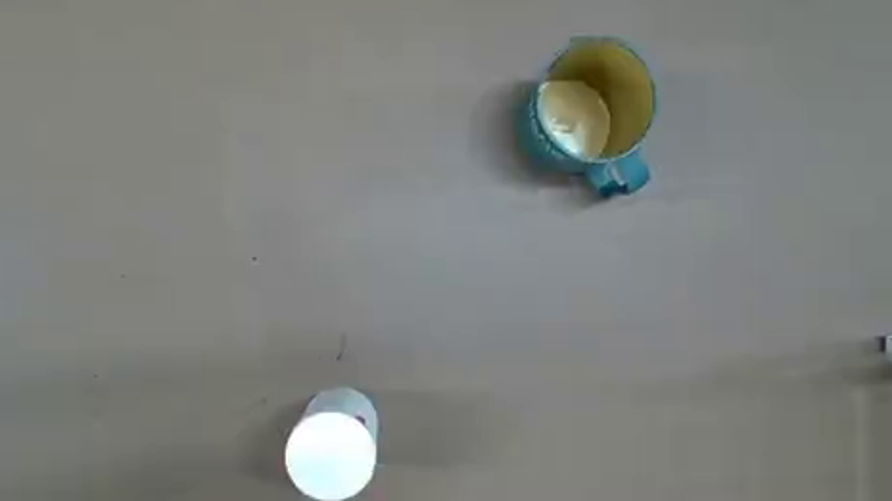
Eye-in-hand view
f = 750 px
The teal mug located at (587, 110) or the white lid located at (332, 450), which one's closer?
Looks like the white lid.

Determine the physical width of the white lid located at (332, 450). Answer in cm.
I'd put it at 5.6 cm.

So how far is the white lid located at (332, 450) from the teal mug located at (587, 110) in cm?
Approximately 31.7 cm.

